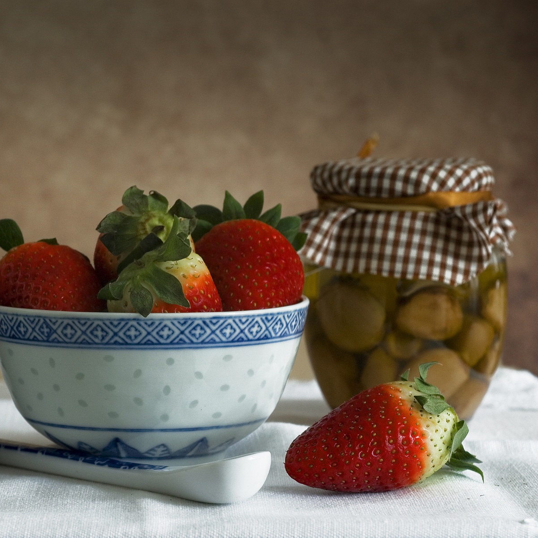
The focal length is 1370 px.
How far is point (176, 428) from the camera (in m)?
0.472
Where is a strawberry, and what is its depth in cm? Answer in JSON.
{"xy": [382, 440], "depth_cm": 44.7}
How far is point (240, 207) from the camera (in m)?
0.517
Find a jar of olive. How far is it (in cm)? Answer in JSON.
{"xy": [405, 275], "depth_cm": 56.1}
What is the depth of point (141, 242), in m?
0.461
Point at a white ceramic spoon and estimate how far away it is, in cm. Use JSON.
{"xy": [126, 473], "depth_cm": 46.2}
